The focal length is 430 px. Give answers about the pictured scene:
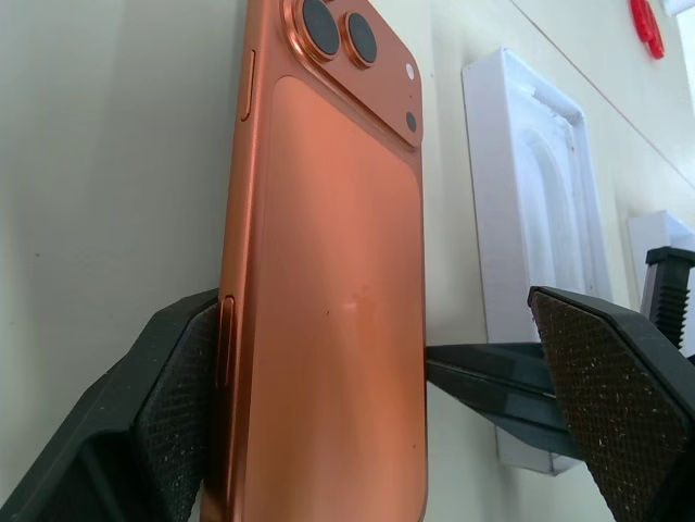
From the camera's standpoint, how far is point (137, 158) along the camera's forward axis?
0.099 m

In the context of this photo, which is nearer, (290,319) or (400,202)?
(290,319)

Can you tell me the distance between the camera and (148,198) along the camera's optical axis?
0.326 feet

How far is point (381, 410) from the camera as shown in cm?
11.2

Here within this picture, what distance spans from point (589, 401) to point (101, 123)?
0.115m

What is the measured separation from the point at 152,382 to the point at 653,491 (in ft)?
0.241

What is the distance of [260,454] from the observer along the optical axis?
0.078m

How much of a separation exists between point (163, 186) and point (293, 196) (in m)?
0.033

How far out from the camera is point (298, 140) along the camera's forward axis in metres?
0.098

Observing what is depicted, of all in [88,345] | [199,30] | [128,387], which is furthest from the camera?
[199,30]

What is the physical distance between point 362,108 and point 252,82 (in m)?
0.038

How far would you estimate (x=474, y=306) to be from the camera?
0.607 feet

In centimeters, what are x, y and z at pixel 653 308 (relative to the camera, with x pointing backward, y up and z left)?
(-14.8, -1.6, -10.7)

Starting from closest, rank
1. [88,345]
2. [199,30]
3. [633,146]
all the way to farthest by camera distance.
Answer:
[88,345] < [199,30] < [633,146]

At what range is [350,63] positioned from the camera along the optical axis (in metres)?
0.118

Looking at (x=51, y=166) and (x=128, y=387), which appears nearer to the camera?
(x=128, y=387)

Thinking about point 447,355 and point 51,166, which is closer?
point 51,166

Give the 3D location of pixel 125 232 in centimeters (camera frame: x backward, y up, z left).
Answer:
(-9.5, 0.7, 5.0)

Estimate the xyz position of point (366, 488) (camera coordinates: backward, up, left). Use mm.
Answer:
(-103, -55, -5)

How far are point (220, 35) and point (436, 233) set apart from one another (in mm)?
107

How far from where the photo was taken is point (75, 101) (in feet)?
0.303

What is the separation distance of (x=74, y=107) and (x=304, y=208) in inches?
2.15

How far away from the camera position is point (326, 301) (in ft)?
0.327
